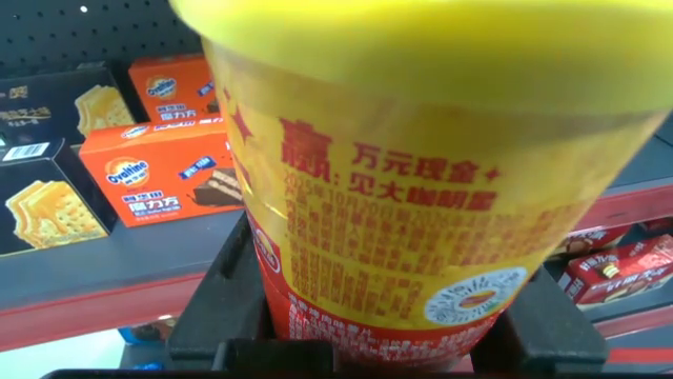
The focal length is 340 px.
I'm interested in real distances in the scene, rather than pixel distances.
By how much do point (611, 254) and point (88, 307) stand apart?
876 millimetres

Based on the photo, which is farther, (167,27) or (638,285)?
(638,285)

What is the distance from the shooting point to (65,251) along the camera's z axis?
1.128 feet

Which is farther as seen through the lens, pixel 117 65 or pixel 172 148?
pixel 117 65

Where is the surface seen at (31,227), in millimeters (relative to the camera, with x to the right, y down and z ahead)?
(-292, 31, 329)

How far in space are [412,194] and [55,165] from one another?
355 mm

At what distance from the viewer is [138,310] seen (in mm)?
328

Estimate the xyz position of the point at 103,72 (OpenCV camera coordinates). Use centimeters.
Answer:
(-28.5, -15.3, 42.2)

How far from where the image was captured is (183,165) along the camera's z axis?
326mm

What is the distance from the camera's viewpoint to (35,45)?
1.378 feet

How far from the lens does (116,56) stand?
17.63 inches

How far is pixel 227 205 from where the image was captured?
1.215 feet

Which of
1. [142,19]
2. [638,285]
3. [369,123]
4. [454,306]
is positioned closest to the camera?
[369,123]

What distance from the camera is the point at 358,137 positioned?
0.136 feet

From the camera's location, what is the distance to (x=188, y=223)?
0.36 meters

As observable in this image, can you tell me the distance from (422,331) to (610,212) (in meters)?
0.44

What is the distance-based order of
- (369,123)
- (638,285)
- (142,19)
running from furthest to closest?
1. (638,285)
2. (142,19)
3. (369,123)

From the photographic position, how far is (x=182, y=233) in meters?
0.36

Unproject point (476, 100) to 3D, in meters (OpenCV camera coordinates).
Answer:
(0.015, -0.010, 0.036)

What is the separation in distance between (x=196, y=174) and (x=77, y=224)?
0.13 meters

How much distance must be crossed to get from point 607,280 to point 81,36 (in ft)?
3.10

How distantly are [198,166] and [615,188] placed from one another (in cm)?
45.4

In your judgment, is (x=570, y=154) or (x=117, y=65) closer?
(x=570, y=154)
